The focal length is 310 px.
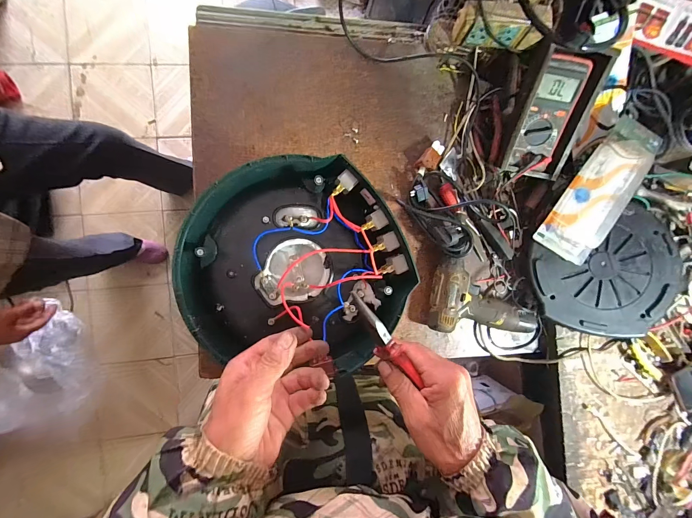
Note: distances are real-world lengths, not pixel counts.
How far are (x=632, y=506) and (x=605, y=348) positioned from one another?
0.315m

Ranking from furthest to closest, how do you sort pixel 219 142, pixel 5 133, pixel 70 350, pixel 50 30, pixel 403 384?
1. pixel 50 30
2. pixel 70 350
3. pixel 5 133
4. pixel 219 142
5. pixel 403 384

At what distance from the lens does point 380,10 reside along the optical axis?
104.8 centimetres

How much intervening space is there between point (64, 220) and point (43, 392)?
583 mm

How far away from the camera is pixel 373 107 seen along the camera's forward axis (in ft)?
1.808

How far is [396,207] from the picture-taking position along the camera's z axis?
0.559 meters

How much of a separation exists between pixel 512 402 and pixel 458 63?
1.036 m

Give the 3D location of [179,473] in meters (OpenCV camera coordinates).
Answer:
(-0.121, 0.156, 0.224)

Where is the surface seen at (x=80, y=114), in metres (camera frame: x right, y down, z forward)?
(-0.960, -0.523, 1.118)

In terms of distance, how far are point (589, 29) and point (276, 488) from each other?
549mm

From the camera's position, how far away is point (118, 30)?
116.6cm

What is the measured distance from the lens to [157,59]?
1193mm

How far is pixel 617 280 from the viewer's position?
544 millimetres

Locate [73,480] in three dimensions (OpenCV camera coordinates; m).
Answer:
(-0.974, 0.793, 1.104)

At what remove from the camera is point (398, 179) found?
0.564 metres

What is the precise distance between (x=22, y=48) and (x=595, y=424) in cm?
199.7

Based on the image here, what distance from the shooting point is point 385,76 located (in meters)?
0.551

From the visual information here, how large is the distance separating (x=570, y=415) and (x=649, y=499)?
9.29 inches

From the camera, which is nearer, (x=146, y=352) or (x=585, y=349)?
(x=585, y=349)

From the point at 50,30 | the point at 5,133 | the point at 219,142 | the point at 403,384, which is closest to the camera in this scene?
the point at 403,384

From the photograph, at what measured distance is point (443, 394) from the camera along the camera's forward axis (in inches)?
10.67

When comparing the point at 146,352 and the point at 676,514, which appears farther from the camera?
the point at 146,352
